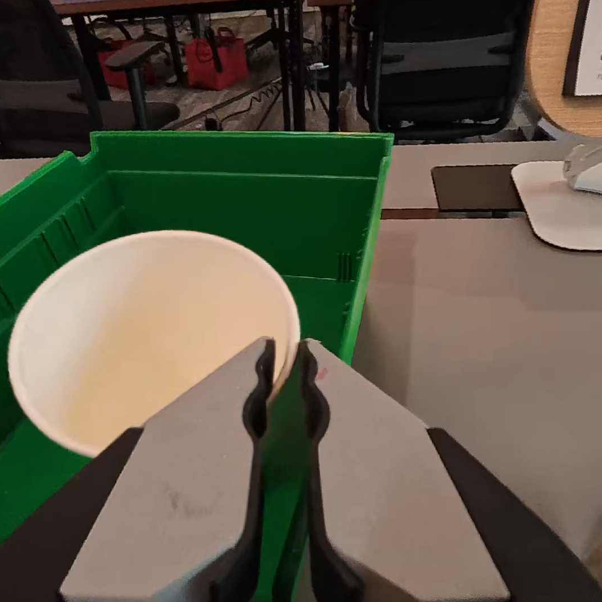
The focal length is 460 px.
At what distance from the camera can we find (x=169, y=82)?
13.803 ft

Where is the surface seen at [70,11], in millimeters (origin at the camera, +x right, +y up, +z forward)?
(-922, 1108, 2046)

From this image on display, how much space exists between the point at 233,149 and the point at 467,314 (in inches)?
7.64

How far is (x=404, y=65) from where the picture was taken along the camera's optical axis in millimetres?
1711

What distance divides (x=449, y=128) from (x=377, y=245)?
5.104 ft

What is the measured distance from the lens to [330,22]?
221.8cm

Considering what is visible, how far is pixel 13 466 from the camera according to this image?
234 mm

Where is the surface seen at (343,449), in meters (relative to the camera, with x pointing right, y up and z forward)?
(0.008, -0.030, 0.086)

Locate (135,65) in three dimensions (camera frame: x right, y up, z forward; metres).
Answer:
(-0.476, 0.641, 1.439)

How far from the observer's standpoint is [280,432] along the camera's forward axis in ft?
0.663

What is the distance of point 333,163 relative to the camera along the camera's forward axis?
1.042 feet

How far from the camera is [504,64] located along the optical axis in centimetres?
166.2

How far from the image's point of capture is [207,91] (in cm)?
388.7

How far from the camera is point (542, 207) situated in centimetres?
43.3
